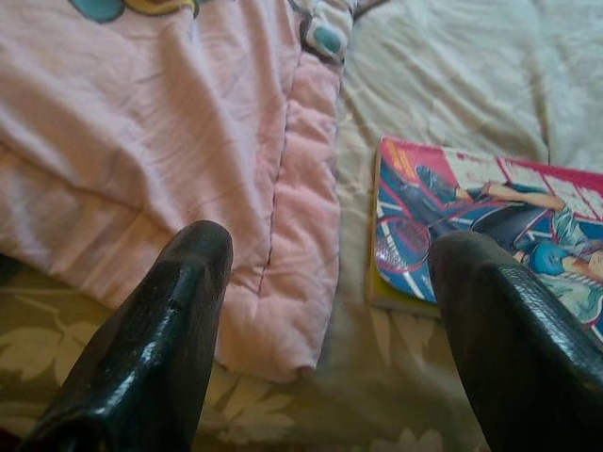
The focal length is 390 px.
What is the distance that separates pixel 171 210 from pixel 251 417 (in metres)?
0.139

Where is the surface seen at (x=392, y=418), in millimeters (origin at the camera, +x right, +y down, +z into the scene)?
(54, 118, 235)

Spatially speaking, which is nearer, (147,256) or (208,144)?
(147,256)

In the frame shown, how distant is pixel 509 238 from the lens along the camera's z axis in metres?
0.273

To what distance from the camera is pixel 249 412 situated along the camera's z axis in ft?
0.777

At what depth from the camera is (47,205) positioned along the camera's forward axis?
217mm

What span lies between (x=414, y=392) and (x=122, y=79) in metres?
0.284

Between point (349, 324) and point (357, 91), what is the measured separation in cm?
22.9

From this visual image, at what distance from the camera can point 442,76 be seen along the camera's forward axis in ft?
1.287

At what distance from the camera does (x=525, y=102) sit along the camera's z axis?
1.267 ft

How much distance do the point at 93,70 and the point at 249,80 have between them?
0.362ft

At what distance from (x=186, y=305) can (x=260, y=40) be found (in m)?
0.313

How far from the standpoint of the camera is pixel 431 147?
0.318 meters

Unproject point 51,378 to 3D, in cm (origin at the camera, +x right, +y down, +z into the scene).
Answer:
(-15.8, 9.3, 23.4)

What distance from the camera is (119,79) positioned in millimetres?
262

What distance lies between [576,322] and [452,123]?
0.326 metres

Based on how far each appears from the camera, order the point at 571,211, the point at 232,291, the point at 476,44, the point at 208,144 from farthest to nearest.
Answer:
the point at 476,44 > the point at 571,211 > the point at 208,144 > the point at 232,291

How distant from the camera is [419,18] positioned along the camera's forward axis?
1.494ft

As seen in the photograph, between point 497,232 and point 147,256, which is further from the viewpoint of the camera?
point 497,232

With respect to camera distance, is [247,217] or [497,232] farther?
[497,232]

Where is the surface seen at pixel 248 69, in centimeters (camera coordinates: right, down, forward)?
(-4.6, -13.0, 30.7)

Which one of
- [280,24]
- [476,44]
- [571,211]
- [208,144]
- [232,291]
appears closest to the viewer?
[232,291]

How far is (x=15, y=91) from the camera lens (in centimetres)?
21.9
